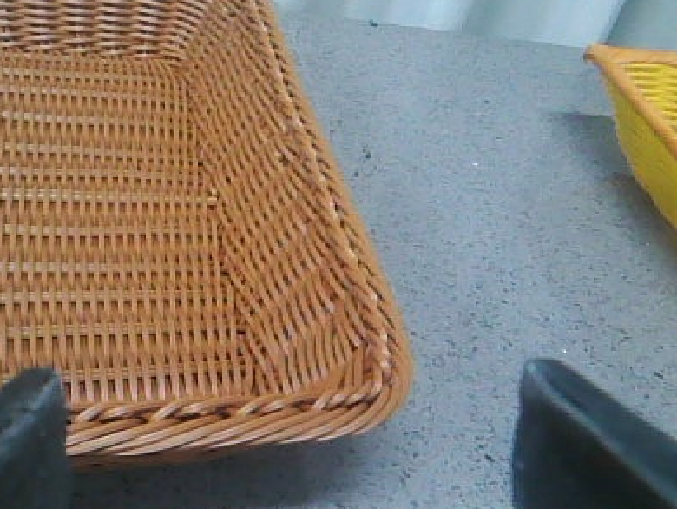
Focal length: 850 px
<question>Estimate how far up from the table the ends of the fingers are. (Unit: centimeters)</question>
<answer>roughly 16.5 centimeters</answer>
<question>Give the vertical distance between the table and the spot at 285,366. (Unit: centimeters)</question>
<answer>roughly 2.6 centimeters</answer>
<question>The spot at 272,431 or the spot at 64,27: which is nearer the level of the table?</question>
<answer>the spot at 64,27</answer>
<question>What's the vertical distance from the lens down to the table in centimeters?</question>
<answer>roughly 26.1 centimeters</answer>
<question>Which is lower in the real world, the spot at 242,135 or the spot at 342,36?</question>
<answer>the spot at 342,36</answer>
